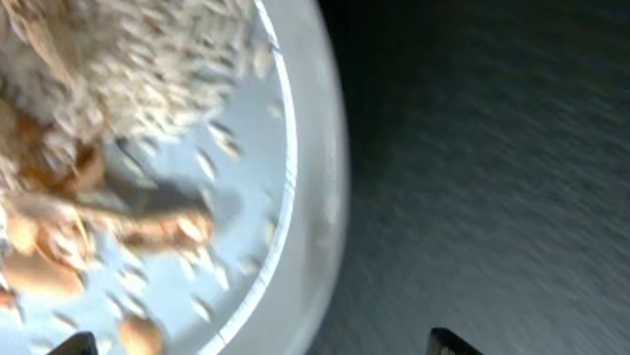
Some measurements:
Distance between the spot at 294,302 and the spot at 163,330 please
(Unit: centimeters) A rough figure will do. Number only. 4
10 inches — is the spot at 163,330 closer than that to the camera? yes
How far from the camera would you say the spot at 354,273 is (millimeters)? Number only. 132
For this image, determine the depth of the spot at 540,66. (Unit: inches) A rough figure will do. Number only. 4
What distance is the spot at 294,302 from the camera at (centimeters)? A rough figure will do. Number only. 14
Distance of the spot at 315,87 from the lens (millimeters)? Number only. 113
